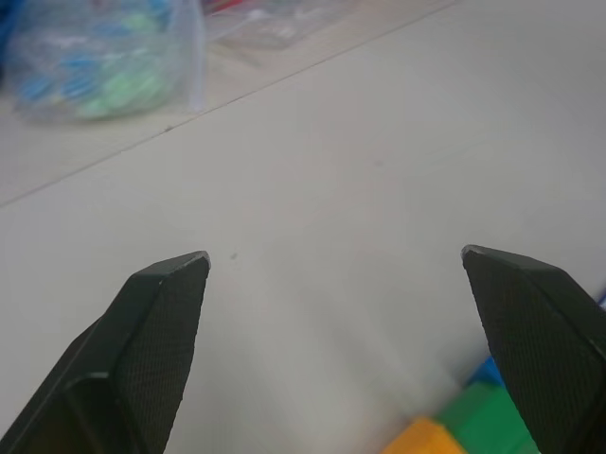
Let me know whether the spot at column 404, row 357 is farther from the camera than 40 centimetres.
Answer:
No.
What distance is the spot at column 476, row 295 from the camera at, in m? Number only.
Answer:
0.096
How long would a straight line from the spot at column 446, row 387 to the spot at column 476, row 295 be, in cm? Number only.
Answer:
11.1
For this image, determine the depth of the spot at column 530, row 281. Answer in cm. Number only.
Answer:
7.2
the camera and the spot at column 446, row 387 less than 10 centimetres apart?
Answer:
No.
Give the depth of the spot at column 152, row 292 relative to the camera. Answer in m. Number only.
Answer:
0.069
